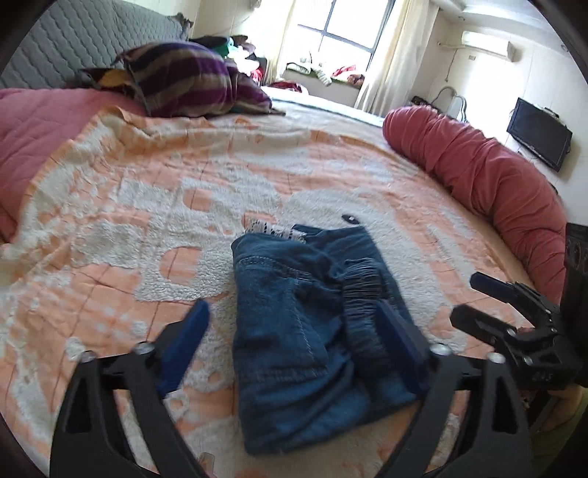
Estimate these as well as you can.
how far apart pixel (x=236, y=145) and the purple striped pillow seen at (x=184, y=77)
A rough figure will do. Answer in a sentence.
Pixel (x=236, y=145) and the purple striped pillow seen at (x=184, y=77) sit about 28cm from each other.
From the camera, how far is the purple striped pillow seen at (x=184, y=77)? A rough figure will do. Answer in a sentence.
Along the camera's viewing axis, the purple striped pillow seen at (x=184, y=77) is 43cm out.
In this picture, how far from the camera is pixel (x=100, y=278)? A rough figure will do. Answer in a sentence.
The camera sees pixel (x=100, y=278) at a depth of 18cm.
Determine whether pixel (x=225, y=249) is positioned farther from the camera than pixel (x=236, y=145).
no
